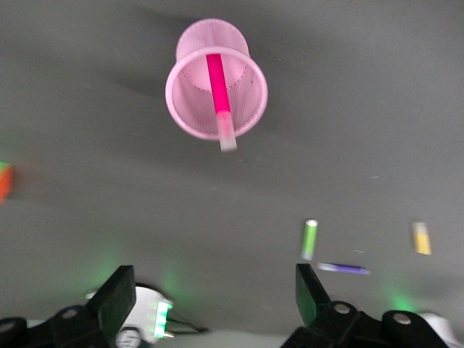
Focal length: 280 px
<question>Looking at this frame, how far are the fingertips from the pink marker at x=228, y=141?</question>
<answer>Estimated at 14.4 cm.</answer>
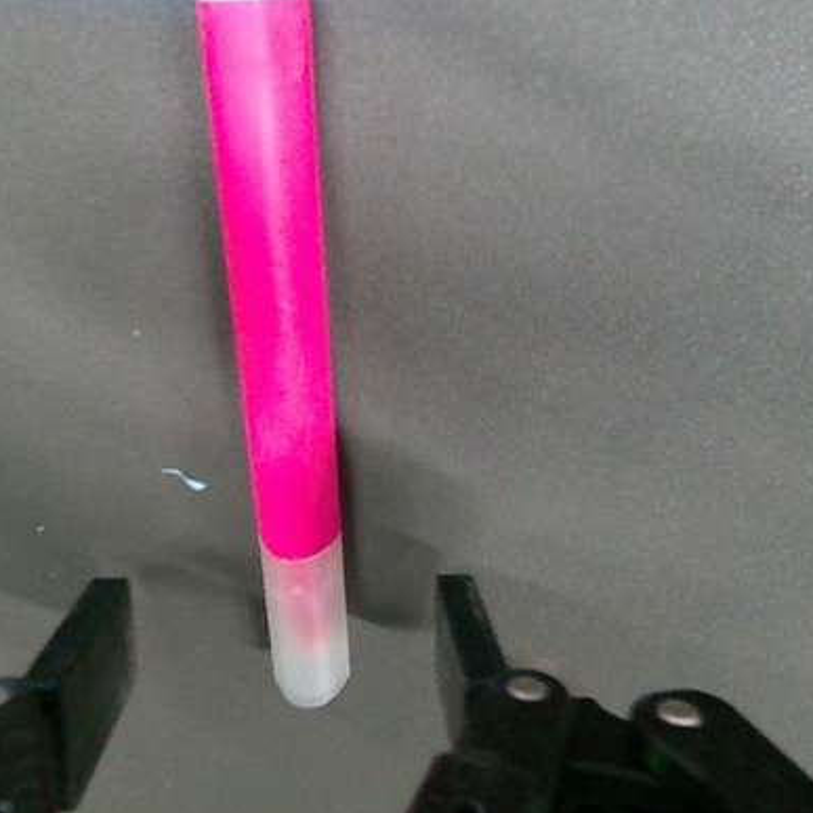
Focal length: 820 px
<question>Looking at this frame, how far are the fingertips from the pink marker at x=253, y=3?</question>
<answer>Estimated at 12.1 cm.</answer>
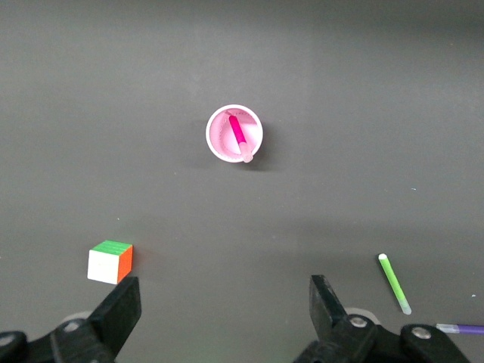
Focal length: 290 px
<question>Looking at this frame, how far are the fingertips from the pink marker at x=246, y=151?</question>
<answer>Estimated at 31.5 cm.</answer>
